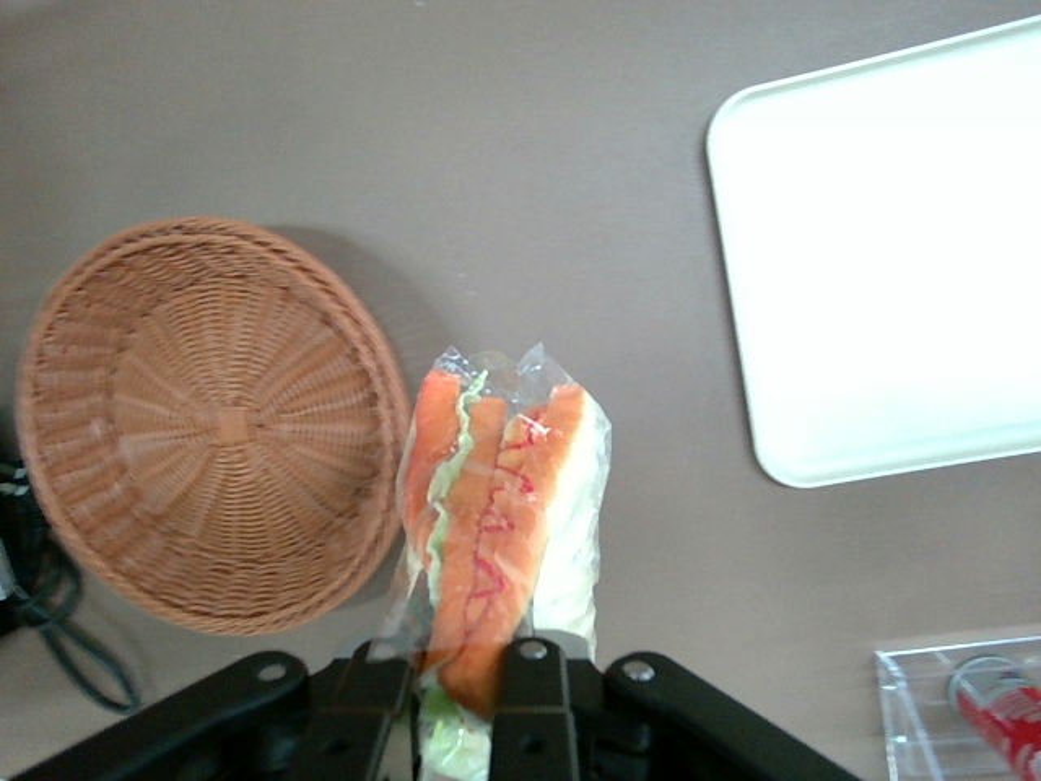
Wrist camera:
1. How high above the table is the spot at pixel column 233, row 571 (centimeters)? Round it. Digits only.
2
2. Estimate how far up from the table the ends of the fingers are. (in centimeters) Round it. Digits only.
30
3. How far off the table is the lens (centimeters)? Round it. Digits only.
45
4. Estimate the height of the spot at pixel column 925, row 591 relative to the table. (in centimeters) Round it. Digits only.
0
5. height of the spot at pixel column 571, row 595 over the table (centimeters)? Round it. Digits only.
32
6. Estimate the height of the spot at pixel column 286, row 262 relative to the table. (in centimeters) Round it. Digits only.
6
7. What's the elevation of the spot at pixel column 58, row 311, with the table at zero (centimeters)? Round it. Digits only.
5
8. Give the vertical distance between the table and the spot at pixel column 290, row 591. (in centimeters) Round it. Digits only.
4
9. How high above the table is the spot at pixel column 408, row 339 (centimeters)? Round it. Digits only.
0
